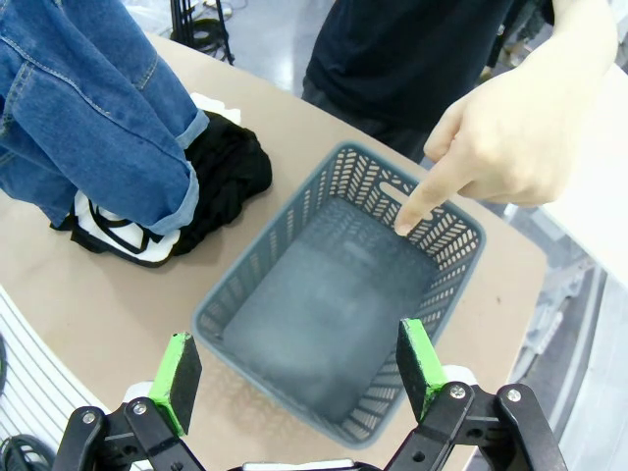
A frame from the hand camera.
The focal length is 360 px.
Between the spot at pixel 222,303 and the spot at pixel 153,97, the one lying at greater depth is the spot at pixel 222,303.
From the viewpoint of this photo, the spot at pixel 438,35 is 0.507 m away.
Comparing the spot at pixel 494,299 with the spot at pixel 117,323, the object at greater depth is the spot at pixel 494,299.
Seen from the camera, the spot at pixel 298,373 lies at a depth of 0.442 m.
